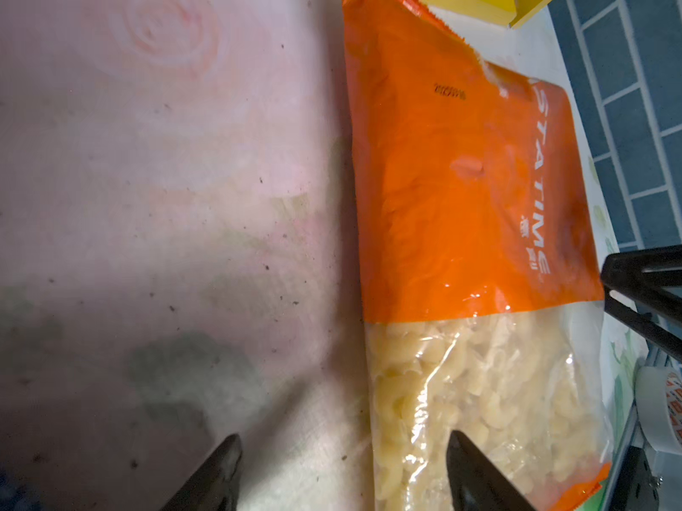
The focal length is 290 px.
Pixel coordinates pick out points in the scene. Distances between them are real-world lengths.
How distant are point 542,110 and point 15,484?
278 mm

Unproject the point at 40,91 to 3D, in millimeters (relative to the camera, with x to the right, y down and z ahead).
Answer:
(-95, -49, 96)

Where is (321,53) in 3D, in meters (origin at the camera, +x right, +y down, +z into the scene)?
(-0.010, -0.098, 0.160)

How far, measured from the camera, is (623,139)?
15.53 inches

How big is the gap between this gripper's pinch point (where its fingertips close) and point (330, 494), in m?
0.050

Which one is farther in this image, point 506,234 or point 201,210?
point 506,234

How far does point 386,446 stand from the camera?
107 mm

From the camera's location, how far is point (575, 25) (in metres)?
0.399

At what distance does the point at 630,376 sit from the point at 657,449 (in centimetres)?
8.3

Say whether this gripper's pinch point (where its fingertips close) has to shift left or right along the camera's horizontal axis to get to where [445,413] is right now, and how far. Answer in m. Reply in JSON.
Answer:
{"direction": "right", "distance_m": 0.044}

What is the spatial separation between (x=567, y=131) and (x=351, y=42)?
0.161m

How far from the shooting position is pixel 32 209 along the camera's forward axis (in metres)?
0.089

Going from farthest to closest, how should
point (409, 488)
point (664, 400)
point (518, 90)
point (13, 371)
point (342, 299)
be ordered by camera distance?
point (664, 400) > point (518, 90) > point (342, 299) > point (409, 488) > point (13, 371)

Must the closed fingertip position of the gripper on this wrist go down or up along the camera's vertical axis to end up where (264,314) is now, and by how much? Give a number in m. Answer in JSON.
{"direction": "up", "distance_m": 0.035}

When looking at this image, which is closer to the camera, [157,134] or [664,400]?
[157,134]

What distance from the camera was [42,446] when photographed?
7.9cm

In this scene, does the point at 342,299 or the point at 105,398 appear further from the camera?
the point at 342,299

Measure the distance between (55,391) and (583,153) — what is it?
492 mm

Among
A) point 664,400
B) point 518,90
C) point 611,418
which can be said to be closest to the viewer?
point 518,90

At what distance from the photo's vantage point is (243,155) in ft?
0.417

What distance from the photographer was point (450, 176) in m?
0.128

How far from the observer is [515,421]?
13.8 cm

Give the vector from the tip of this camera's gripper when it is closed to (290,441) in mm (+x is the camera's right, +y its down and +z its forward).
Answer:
(-21, 14, 25)

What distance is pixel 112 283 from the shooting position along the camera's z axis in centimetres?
9.5

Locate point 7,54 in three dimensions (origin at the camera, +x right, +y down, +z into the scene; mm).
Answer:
(-102, -57, 94)

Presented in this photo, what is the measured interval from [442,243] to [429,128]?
47mm

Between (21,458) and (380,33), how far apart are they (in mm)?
186
